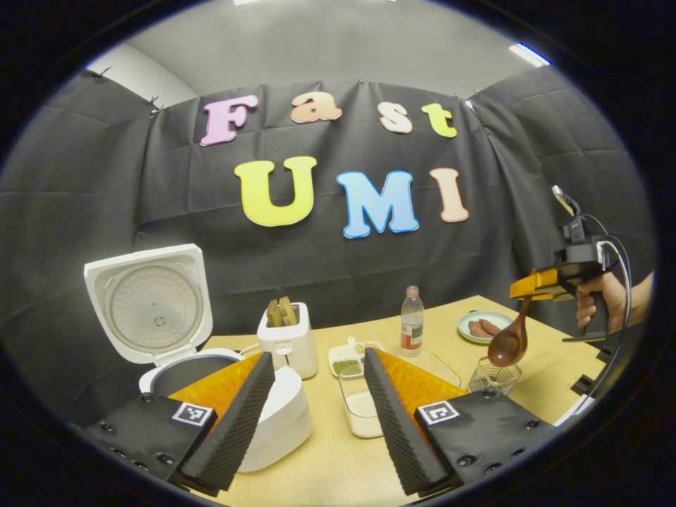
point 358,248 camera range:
910 mm
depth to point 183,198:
738 mm
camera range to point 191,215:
755 mm
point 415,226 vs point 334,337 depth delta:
188 mm
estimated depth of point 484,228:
996 mm
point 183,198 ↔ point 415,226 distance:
986 mm
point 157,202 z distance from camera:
709 mm
